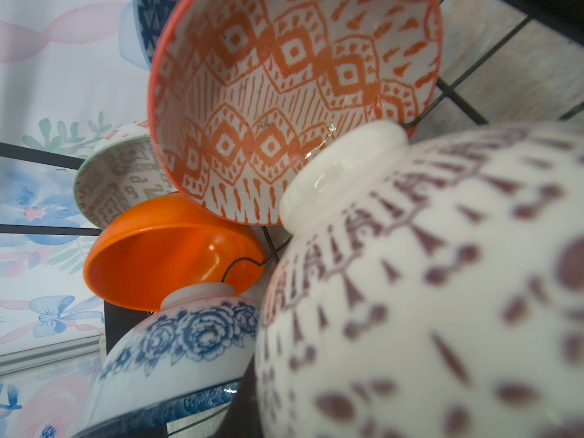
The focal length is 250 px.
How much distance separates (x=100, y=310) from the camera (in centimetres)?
52.9

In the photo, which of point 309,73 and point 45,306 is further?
point 45,306

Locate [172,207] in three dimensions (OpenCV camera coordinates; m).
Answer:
(-0.071, -0.006, 0.145)

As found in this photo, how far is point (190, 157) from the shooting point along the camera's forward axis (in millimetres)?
110

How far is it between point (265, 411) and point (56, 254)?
0.50m

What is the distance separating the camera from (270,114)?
131mm

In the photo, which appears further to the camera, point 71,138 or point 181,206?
point 71,138

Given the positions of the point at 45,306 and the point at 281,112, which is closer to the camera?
the point at 281,112

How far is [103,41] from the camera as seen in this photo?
0.25m

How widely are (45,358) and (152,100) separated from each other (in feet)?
2.40

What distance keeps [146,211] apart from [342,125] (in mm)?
123

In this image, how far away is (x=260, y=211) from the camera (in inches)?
5.71

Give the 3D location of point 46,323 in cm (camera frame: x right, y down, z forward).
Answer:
(-48.8, 19.4, 47.7)

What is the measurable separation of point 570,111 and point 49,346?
0.83 metres

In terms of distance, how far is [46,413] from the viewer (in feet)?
1.58

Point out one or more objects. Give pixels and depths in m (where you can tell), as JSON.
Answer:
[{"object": "blue-floral bowl", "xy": [184, 349], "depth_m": 0.100}, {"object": "pale green bowl", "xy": [115, 181], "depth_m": 0.185}, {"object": "orange-red patterned bowl", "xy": [289, 95], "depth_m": 0.127}, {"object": "plain orange bowl", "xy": [168, 261]}, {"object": "white lattice bowl", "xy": [468, 284]}]

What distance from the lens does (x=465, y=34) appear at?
12.5cm

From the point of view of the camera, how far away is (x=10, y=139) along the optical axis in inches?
10.40
